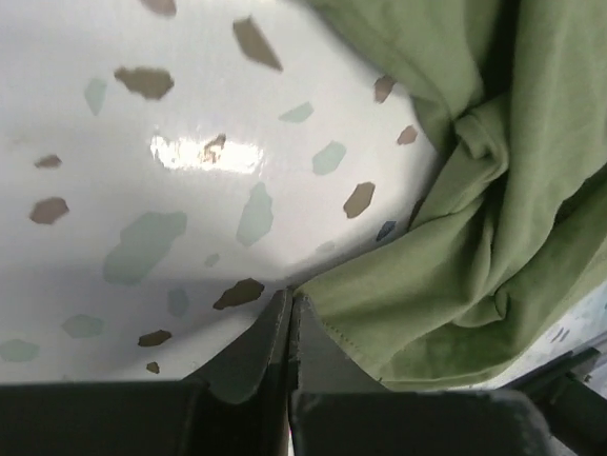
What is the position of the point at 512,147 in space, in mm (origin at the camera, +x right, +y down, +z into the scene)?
(77, -29, 148)

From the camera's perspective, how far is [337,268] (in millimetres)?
163

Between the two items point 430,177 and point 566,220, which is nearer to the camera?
point 430,177

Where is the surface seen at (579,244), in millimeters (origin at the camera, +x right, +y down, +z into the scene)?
(141, 9, 204)

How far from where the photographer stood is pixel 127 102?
0.101m

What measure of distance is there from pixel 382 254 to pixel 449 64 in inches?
2.92

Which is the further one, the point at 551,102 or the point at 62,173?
the point at 551,102

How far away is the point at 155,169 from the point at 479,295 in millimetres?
146

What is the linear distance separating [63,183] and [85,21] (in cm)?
3.7

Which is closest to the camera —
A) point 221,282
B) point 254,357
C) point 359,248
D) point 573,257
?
point 254,357

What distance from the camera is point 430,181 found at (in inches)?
7.00

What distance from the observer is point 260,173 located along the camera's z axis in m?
0.130

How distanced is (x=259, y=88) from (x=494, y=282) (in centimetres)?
13.7

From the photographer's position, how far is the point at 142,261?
0.396 feet

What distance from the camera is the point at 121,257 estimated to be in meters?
0.117

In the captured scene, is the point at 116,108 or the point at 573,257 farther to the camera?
the point at 573,257

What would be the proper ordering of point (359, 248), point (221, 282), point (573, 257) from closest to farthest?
point (221, 282)
point (359, 248)
point (573, 257)

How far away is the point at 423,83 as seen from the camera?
13.9cm

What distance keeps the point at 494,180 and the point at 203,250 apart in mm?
121

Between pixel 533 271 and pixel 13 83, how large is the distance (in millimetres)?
225

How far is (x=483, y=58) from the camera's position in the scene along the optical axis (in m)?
0.150

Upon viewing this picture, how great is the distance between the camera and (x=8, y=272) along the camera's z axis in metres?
0.102

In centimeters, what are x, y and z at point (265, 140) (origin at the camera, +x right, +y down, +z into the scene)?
(-1.1, -2.7, 12.6)
